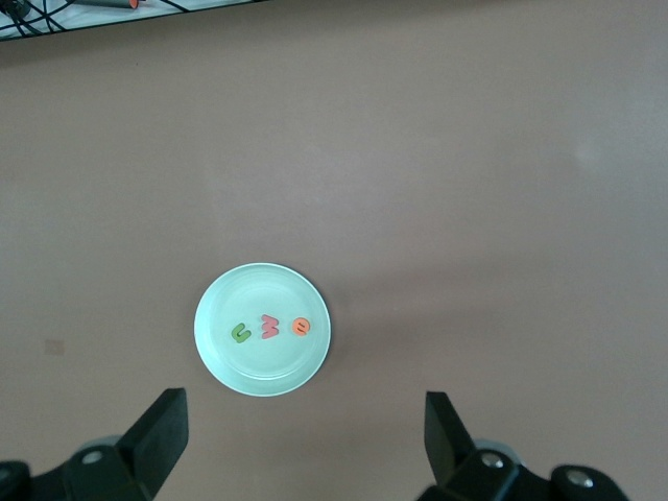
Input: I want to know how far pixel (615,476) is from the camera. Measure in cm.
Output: 61.8
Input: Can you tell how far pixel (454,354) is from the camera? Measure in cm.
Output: 61.0
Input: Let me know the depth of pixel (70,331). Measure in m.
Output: 0.617
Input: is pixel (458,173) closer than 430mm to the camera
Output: No.
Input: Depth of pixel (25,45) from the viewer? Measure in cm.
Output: 58.7
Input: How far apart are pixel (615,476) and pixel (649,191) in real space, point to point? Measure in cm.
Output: 43.8
